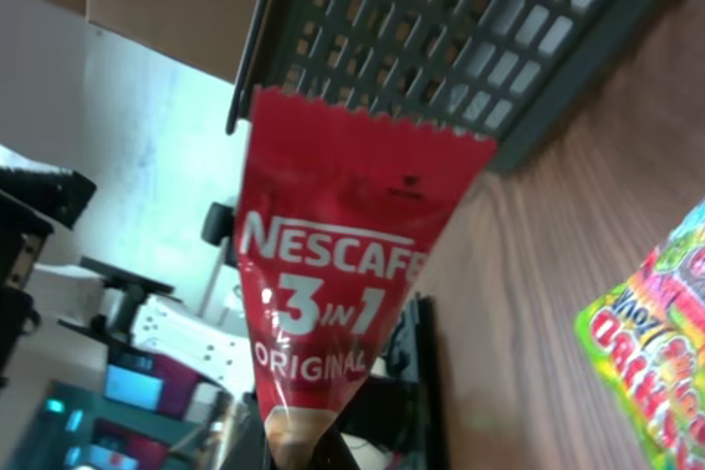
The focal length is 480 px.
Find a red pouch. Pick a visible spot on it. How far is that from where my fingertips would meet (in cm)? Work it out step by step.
Where the fingertips would meet: at (292, 439), depth ≈ 9.5 cm
Red pouch: at (358, 179), depth ≈ 6.4 cm
Ahead = object depth - fingertip depth = 6.4 - 9.5 = -3.1 cm
Right of the fingertips ≈ 0.9 cm
Down from the fingertips ≈ -4.6 cm
Total distance = sqrt(ahead^2 + right^2 + down^2) = sqrt((-3.1)^2 + 0.9^2 + (-4.6)^2) = 5.6 cm
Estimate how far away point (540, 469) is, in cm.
31.1
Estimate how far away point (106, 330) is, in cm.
55.6
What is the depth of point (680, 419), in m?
0.204
